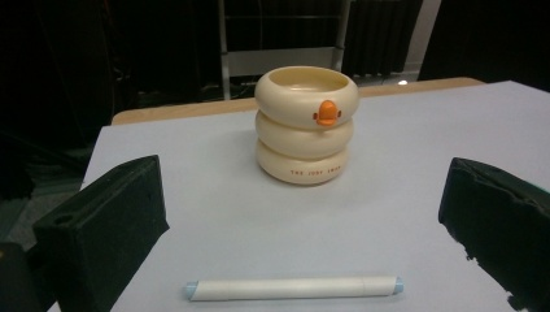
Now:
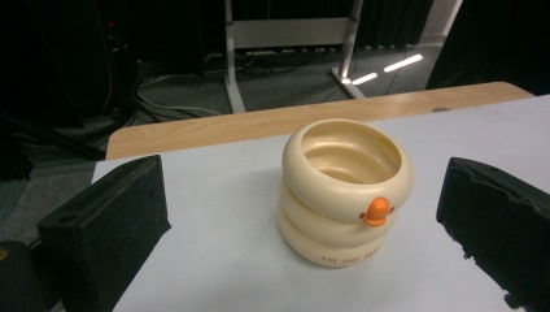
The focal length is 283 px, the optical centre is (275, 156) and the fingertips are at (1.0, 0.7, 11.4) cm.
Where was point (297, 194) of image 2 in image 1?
[266, 111]
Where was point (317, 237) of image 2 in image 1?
[284, 149]
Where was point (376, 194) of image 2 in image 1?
[324, 97]
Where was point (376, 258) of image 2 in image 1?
[341, 179]
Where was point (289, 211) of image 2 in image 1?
[262, 135]
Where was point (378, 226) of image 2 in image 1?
[331, 129]
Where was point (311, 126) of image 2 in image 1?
[278, 70]
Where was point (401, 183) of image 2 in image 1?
[347, 95]
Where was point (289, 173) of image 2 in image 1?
[260, 96]
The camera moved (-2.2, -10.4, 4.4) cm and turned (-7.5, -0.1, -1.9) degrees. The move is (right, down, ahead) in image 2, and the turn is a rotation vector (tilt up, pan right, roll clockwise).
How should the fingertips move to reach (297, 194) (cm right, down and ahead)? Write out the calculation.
Match in image 1: (266, 111)
Lens distortion: small
Corrected for the turn = (266, 111) rotated by (7.5, 0.1, 1.9) degrees = (268, 72)
Shift in y = 72 - 194 = -122 px
Pixels from centre = 72 - 156 = -84 px
Depth = (focal length × move down - pixels from centre × move ahead) / shift = (283 × (-10.4) - (-84) × 4.4) / (-122) = (-2943.2 - (-369.6)) / (-122) = -2573.6 / (-122) = 21.1 cm
Right of the camera = (x - centre x) × depth / focal length = (297 - 275) × 21.1 / 283 = 1.6 cm
Down from the camera = (y - centre y) × depth / focal length = (194 - 156) × 21.1 / 283 = 2.8 cm
From the fingertips = (right, down, depth) - fingertips = (1.6, 2.8, 21.1) - (1.0, 0.7, 11.4) = (0.6, 2.1, 9.7) cm
Is that point where the fingertips would close? no
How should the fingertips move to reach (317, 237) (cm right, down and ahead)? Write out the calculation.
Match in image 1: (284, 149)
Lens distortion: small
Corrected for the turn = (284, 149) rotated by (7.5, 0.1, 1.9) degrees = (285, 112)
Shift in y = 112 - 237 = -125 px
Pixels from centre = 112 - 156 = -44 px
Depth = (focal length × move down - pixels from centre × move ahead) / shift = (283 × (-10.4) - (-44) × 4.4) / (-125) = (-2943.2 - (-193.6)) / (-125) = -2749.6 / (-125) = 22.0 cm
Right of the camera = (x - centre x) × depth / focal length = (317 - 275) × 22.0 / 283 = 3.3 cm
Down from the camera = (y - centre y) × depth / focal length = (237 - 156) × 22.0 / 283 = 6.3 cm
From the fingertips = (right, down, depth) - fingertips = (3.3, 6.3, 22.0) - (1.0, 0.7, 11.4) = (2.3, 5.6, 10.6) cm
Is that point where the fingertips would close? no
